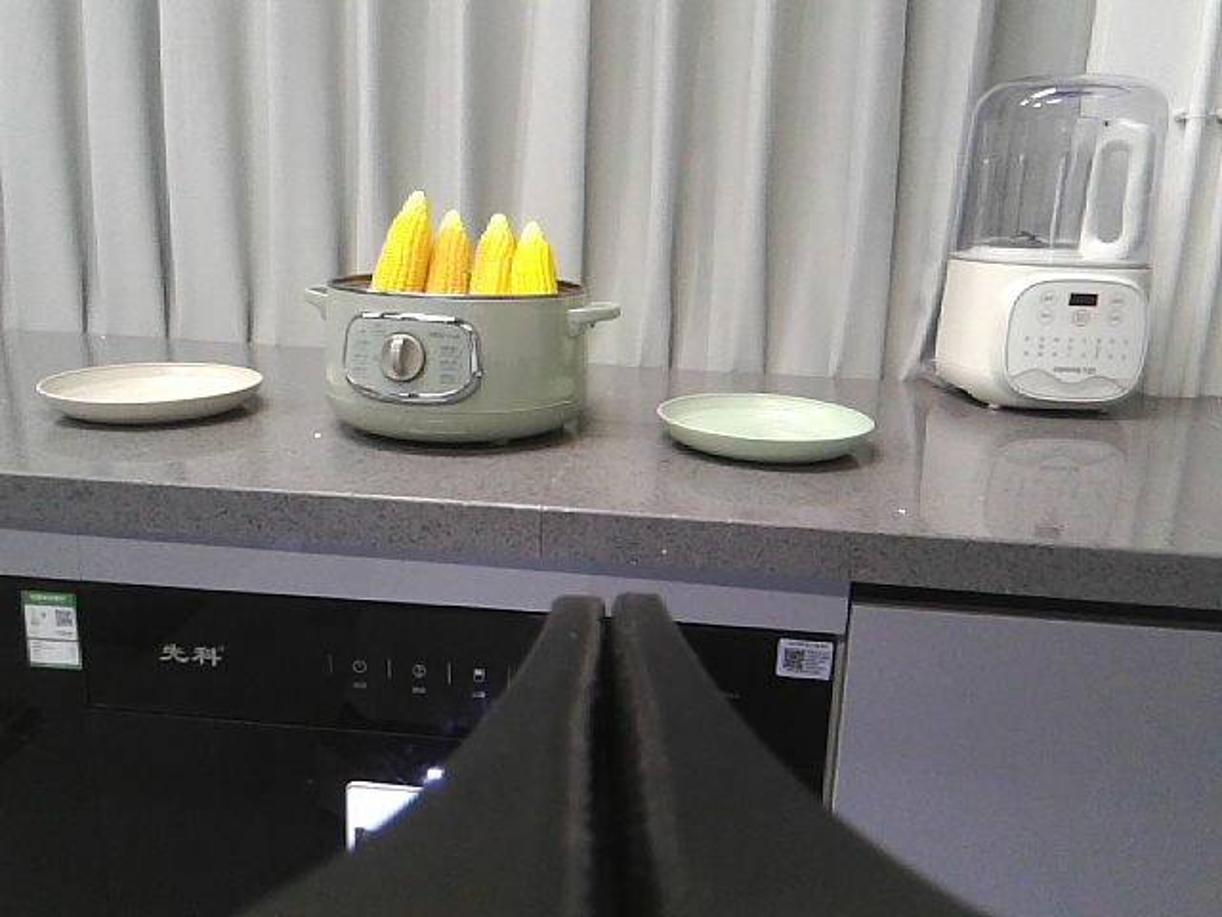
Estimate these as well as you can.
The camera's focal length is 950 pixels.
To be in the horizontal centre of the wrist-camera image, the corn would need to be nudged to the right.
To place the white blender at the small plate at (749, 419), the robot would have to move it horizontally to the left in the image.
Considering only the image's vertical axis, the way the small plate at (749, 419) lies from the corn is down.
